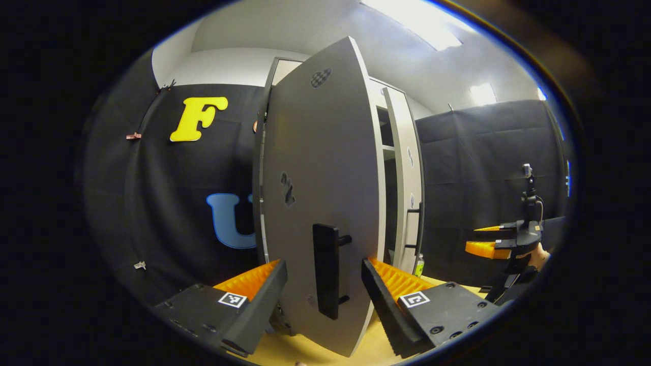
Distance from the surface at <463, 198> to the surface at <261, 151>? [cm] 142.1 centimetres
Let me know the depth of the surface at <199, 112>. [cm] 55.5 centimetres
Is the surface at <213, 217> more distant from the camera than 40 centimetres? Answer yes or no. yes
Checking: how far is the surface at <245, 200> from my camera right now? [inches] 28.3 inches
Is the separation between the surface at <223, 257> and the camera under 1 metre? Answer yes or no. yes
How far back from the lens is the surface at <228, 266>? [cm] 62.2 centimetres
